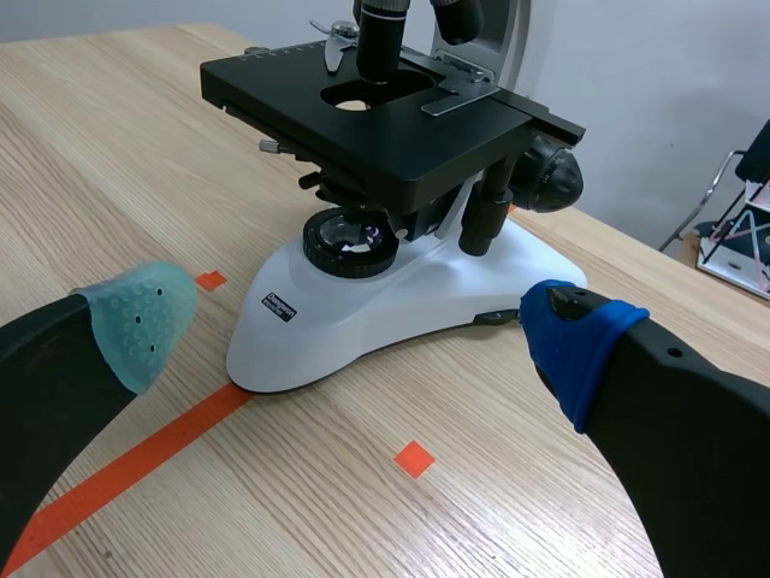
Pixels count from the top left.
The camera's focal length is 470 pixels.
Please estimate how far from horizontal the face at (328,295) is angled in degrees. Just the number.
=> 35
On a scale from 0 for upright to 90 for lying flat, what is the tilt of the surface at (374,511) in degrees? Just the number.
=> 90
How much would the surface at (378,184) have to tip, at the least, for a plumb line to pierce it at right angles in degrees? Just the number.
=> 89
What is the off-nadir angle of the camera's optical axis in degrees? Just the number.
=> 47
